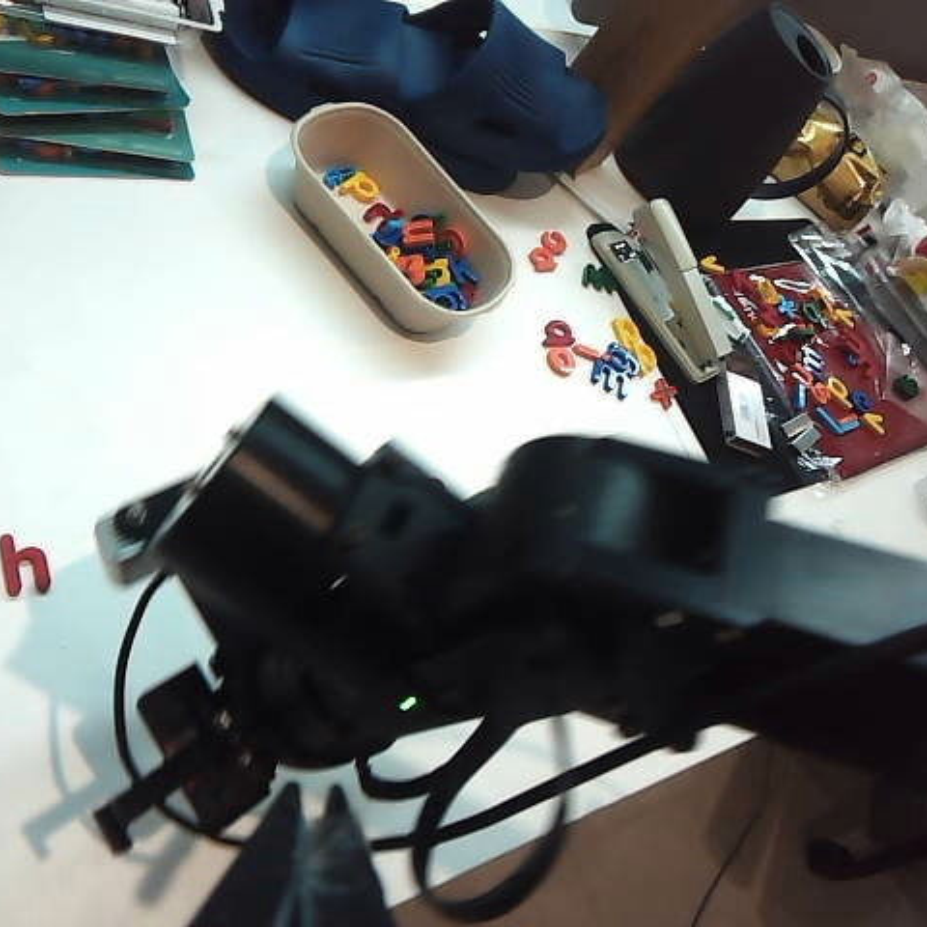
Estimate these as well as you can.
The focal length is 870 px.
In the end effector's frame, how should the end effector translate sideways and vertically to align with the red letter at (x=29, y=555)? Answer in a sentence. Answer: Aligning the claw with the red letter at (x=29, y=555) in gripper coordinates takes 180 millimetres to the left and 177 millimetres down.
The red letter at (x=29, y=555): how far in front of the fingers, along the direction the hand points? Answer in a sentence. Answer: The remaining forward travel before the fingers are even with the red letter at (x=29, y=555) is 303 millimetres.
